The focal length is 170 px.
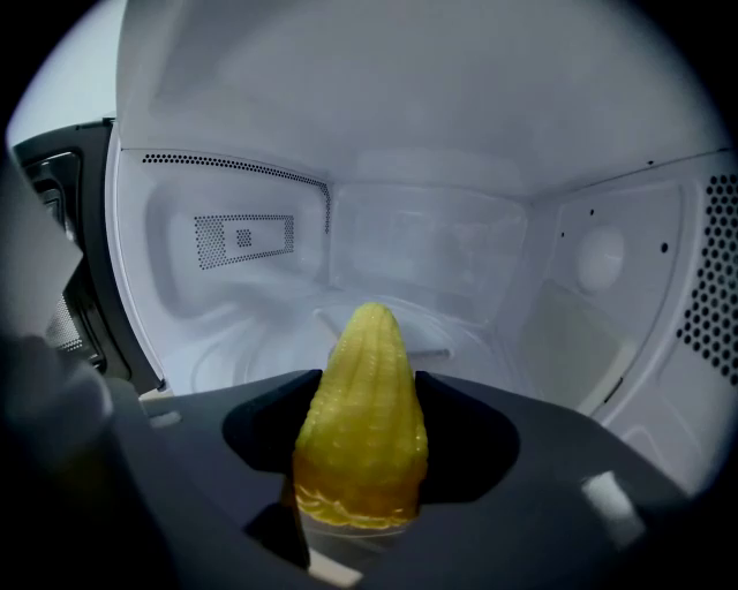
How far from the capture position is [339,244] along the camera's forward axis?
0.298 m

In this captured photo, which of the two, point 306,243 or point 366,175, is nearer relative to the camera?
point 366,175

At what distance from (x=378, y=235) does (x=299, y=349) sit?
0.197m

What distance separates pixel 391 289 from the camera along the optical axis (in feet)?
0.916

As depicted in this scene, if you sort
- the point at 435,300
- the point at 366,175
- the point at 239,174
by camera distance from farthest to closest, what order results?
the point at 435,300, the point at 366,175, the point at 239,174

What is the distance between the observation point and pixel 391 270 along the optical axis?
275 mm

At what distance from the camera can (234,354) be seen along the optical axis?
0.130 metres

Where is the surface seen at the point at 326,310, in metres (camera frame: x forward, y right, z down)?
(0.229, -0.059, 0.028)

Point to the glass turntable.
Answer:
(260, 347)

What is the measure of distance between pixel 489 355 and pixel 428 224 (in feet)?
0.606

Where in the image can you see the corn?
(361, 426)

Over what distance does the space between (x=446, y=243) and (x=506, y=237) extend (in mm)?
80

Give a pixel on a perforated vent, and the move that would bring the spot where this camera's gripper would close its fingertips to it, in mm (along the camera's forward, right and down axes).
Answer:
(242, 236), offset (70, -146, -116)

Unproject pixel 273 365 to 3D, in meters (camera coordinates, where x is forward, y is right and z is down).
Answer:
(0.134, -0.084, 0.067)

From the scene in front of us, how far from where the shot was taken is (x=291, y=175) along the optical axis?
0.612 feet

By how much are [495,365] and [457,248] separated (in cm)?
15.5

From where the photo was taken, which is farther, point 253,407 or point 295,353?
point 295,353

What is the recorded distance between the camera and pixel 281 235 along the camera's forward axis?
0.233 metres

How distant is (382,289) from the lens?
284 mm

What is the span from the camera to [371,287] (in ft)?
0.952
